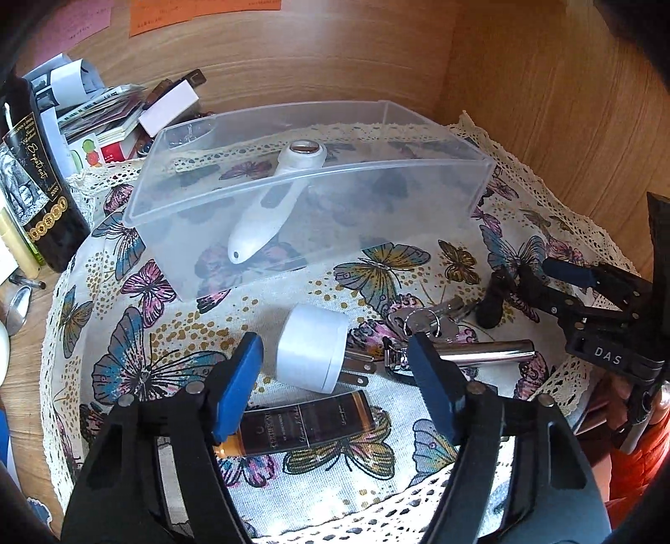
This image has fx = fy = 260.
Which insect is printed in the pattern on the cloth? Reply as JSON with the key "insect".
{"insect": "butterfly"}

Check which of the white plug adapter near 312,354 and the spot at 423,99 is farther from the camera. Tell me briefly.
The spot at 423,99 is farther.

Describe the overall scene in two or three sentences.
A clear plastic bin with a white handheld device in it sits on a cloth-covered wooden surface, with a white plug-like item, a small dark container and some metal items in front of it. Black gripper jaws with blue tips reach in from the bottom, and another black gripper is visible on the right. Papers and a dark bottle stand on the left.

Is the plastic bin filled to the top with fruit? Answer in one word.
No

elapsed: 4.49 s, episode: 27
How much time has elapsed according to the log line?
The elapsed time is 4.49 s.

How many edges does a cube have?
A cube has 12 edges.

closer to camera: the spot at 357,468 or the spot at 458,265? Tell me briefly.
The nearer one is the spot at 357,468.

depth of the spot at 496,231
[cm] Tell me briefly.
Roughly 22.8cm.

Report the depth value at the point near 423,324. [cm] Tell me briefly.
I'd say 15.2cm.

